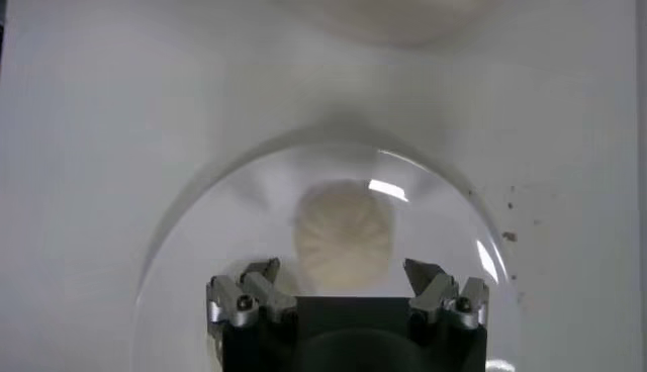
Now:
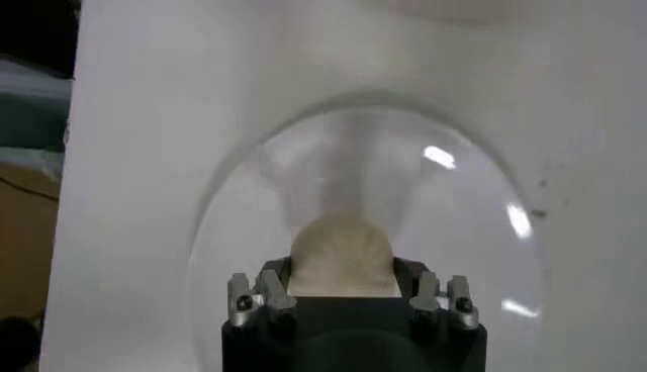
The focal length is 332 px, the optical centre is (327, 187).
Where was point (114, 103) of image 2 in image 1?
[33, 156]
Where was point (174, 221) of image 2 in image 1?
[116, 285]
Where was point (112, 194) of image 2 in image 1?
[38, 262]
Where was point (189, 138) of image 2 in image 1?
[126, 188]
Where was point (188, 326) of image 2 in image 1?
out of view
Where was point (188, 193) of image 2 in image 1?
[130, 251]
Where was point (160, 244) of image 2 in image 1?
[101, 313]
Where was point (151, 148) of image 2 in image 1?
[81, 203]
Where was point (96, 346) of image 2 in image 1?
out of view
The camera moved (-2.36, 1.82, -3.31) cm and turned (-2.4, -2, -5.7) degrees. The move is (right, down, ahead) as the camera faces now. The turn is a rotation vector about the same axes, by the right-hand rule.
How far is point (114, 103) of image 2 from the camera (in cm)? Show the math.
Match in image 1: (33, 156)
Lens distortion: small
Without the rotation = (33, 156) rotated by (2.4, 2, 5.7) degrees = (56, 115)
Parallax in x = 56 − 114 = -58 px
Pixels from centre = 56 − 327 = -271 px
Depth = (focal length × move right − pixels from centre × move ahead) / parallax = (332 × (-2.36) − (-271) × (-3.31)) / (-58) = (-783.52 − 897.01) / (-58) = -1680.53 / (-58) = 29.0 cm
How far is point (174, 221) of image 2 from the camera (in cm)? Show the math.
Match in image 1: (116, 285)
Lens distortion: small
Without the rotation = (116, 285) rotated by (2.4, 2, 5.7) degrees = (126, 248)
Parallax in x = 126 − 174 = -48 px
Pixels from centre = 126 − 327 = -201 px
Depth = (focal length × move right − pixels from centre × move ahead) / parallax = (332 × (-2.36) − (-201) × (-3.31)) / (-48) = (-783.52 − 665.31) / (-48) = -1448.83 / (-48) = 30.2 cm
